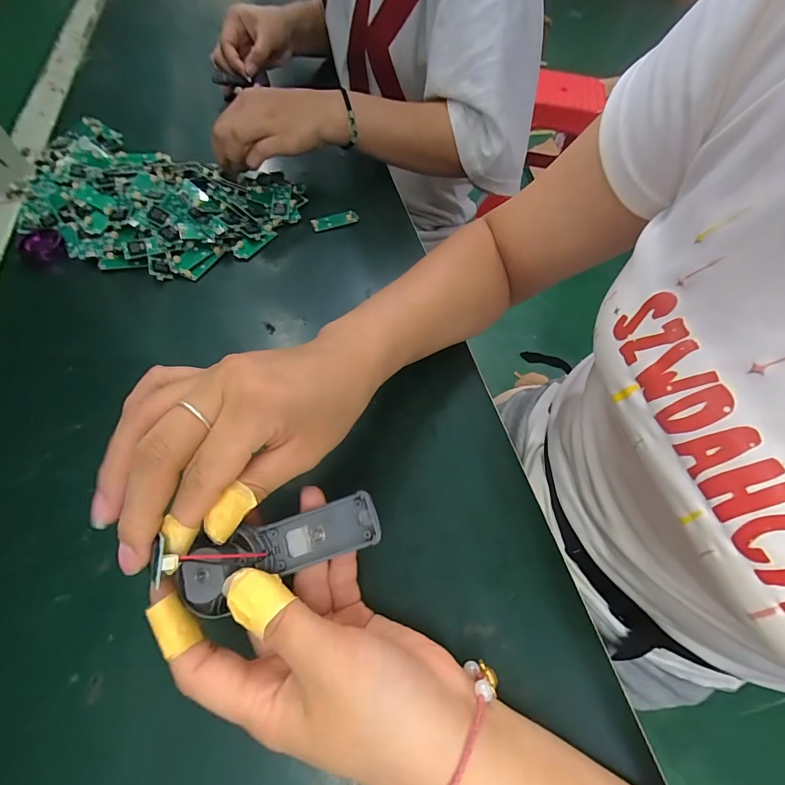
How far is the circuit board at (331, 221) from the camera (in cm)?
42.2
